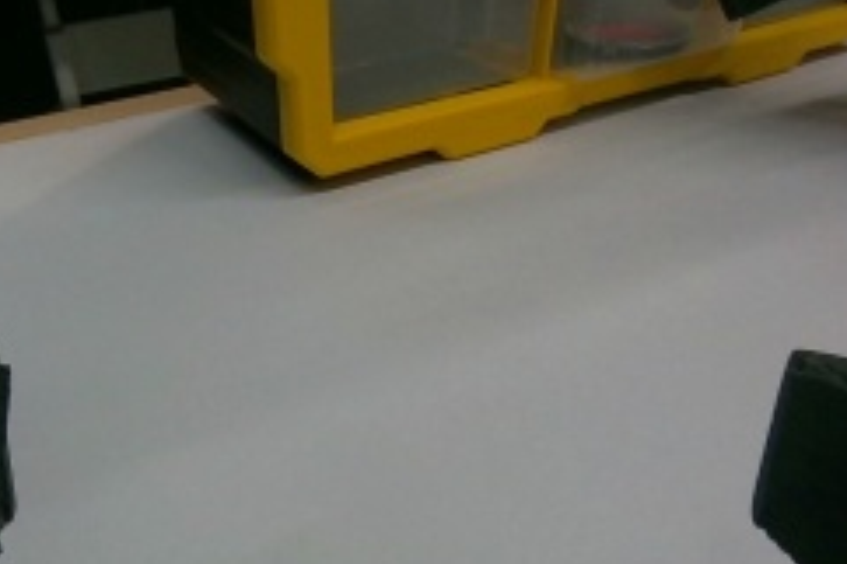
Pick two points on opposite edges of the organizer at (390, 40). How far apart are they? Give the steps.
Actual size ~ 35.7 cm
Edges: (180, 50), (813, 50)
Apparent size = 813 - 180 = 633 px
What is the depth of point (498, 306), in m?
0.257
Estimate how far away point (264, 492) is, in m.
0.194
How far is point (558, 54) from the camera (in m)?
0.363
